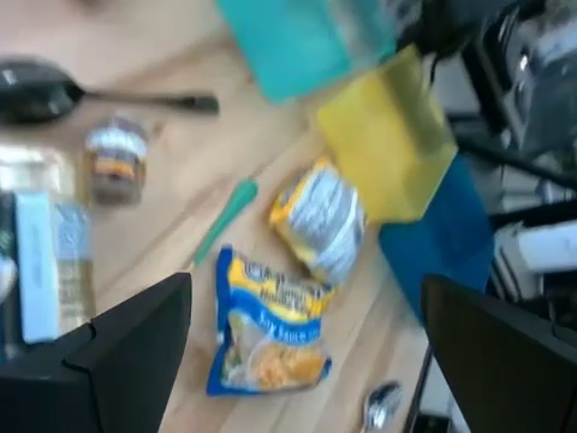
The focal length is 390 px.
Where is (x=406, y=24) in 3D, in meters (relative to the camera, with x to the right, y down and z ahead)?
(0.202, -0.328, 0.674)

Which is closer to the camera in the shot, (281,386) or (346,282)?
(281,386)

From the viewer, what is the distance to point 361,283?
1.590ft

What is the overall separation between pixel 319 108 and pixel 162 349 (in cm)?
45.4

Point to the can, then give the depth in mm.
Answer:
(18, 271), 176 mm

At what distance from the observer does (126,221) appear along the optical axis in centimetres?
27.9

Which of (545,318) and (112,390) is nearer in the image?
(112,390)

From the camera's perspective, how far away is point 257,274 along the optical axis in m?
0.325

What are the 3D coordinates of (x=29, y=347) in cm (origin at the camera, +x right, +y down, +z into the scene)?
(-12.0, 6.0, 17.3)

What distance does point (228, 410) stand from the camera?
30.7 centimetres

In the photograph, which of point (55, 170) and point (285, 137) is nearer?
point (55, 170)

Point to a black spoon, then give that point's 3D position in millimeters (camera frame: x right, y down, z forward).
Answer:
[18,92], at (-167, -77, 232)

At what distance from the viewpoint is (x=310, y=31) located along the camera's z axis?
0.527 m

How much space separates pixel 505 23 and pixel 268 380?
3.973 ft

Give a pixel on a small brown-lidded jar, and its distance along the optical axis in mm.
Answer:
(116, 154), 242 mm

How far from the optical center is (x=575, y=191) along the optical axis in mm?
648

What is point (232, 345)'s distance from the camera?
0.284 meters

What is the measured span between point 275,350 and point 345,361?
5.77 inches

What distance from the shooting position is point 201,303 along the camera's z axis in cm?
31.0

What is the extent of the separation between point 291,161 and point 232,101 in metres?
0.093
